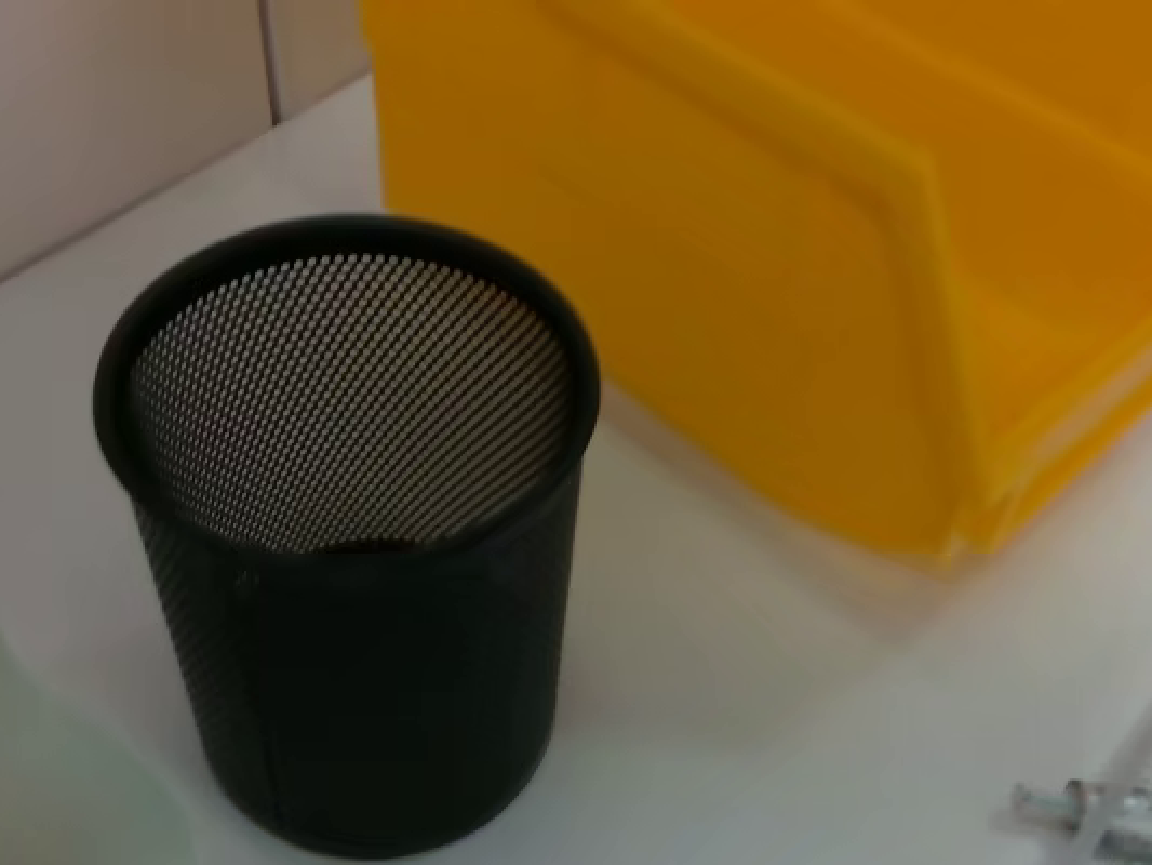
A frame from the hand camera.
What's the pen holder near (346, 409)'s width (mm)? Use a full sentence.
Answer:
The pen holder near (346, 409) measures 76 mm across.
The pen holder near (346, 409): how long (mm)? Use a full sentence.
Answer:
The real-world length of the pen holder near (346, 409) comes to approximately 125 mm.
